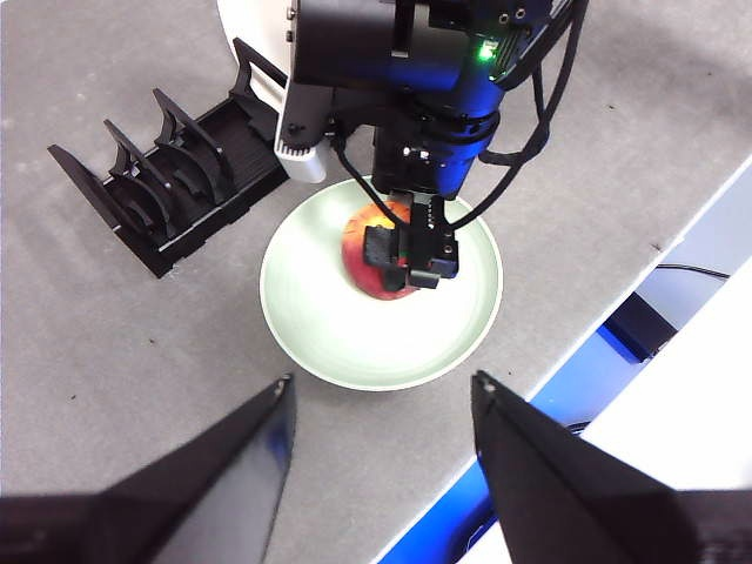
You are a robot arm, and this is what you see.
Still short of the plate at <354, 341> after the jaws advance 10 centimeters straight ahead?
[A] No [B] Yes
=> B
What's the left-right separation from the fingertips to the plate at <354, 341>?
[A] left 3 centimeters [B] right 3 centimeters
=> A
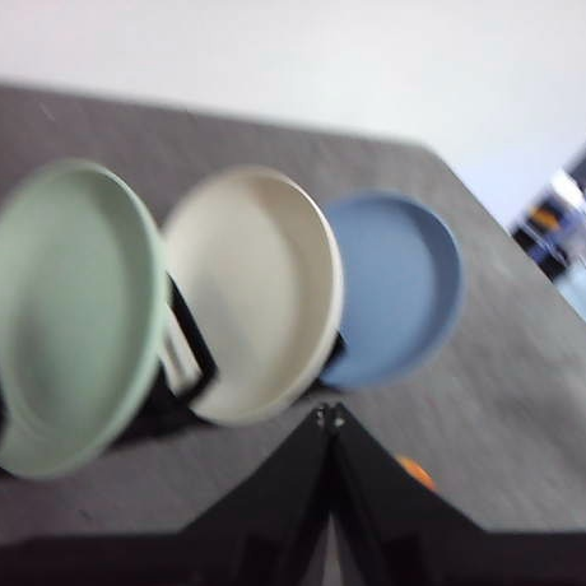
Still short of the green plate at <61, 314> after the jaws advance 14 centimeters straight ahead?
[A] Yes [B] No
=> A
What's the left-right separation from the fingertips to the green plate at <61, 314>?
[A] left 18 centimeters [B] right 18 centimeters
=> A
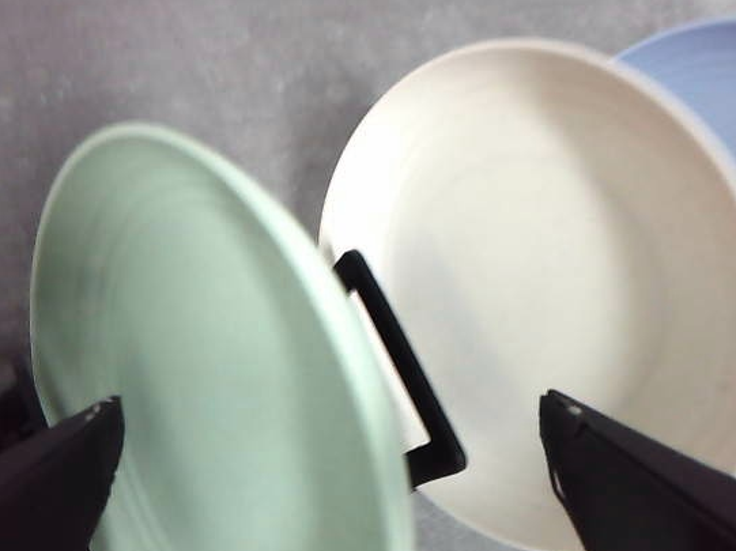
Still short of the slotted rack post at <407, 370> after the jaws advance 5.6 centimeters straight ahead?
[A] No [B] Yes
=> B
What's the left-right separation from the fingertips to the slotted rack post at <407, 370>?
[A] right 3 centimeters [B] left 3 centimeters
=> A
